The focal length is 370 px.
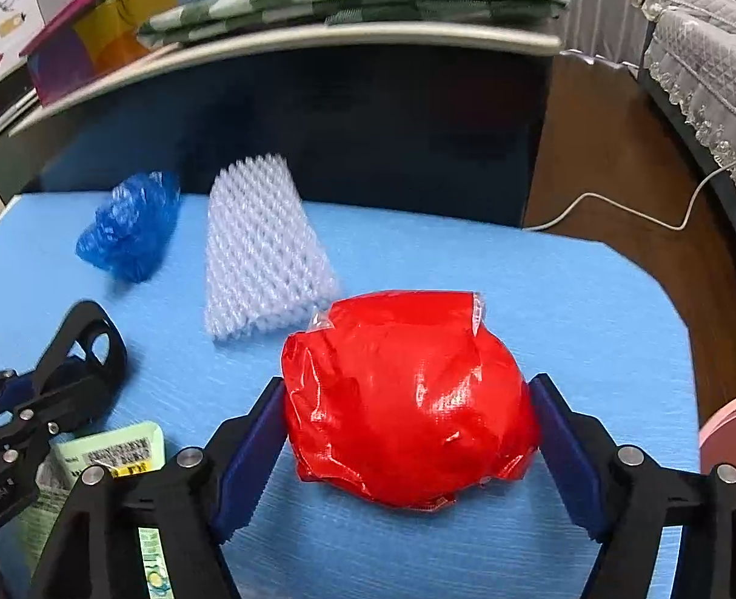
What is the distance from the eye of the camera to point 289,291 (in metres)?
0.152

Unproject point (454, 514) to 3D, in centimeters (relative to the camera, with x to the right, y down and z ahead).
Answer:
(2.7, 7.3, 10.8)

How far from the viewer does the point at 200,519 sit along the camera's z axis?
0.194 ft

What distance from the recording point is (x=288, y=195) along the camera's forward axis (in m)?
0.170

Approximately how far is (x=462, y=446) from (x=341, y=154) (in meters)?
0.151

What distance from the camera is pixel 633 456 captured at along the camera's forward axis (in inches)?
2.50

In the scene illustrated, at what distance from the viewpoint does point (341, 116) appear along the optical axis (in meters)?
0.165

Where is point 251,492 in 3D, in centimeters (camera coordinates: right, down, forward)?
(-3.1, 4.8, 8.2)

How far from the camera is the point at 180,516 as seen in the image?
59 millimetres

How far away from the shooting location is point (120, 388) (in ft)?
0.504

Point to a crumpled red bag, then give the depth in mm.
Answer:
[410, 395], 95 mm

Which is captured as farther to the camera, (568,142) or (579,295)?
(568,142)

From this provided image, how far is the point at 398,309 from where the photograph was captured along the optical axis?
11.7 centimetres

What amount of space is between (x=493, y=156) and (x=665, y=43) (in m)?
1.293

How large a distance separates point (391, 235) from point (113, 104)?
22.9cm

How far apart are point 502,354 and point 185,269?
17.7 cm

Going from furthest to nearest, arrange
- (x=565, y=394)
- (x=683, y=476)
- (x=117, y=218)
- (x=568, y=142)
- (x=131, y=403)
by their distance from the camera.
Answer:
1. (x=568, y=142)
2. (x=117, y=218)
3. (x=131, y=403)
4. (x=565, y=394)
5. (x=683, y=476)
